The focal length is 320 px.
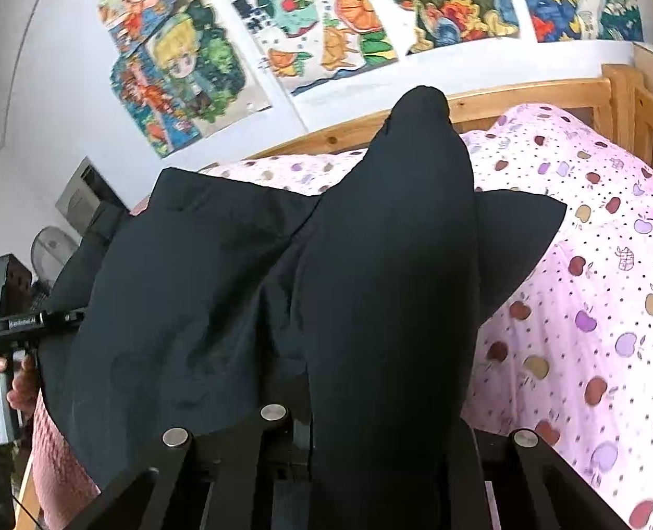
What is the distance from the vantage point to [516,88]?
42.7 centimetres

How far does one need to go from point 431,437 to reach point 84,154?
1578 mm

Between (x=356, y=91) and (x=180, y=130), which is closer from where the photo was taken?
(x=356, y=91)

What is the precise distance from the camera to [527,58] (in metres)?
0.42

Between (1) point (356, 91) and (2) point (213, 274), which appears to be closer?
(2) point (213, 274)

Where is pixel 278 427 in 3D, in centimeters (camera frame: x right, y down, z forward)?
(-1.3, 4.1, 7.3)

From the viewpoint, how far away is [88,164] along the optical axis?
108.4 cm

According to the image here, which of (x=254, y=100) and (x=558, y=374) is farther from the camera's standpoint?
(x=254, y=100)

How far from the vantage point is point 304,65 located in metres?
0.59

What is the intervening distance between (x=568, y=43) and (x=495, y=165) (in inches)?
15.00

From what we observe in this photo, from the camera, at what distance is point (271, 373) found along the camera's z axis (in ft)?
0.47

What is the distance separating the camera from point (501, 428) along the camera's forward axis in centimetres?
16.5

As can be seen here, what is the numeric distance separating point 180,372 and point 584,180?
1.215ft

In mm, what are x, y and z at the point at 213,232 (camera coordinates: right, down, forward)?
(-73, -21, 197)

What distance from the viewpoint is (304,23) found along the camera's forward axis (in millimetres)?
516

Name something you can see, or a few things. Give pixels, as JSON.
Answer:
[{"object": "apple-print sheet", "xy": [629, 307]}]

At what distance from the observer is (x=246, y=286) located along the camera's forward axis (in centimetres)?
17.5

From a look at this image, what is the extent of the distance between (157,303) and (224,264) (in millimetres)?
49
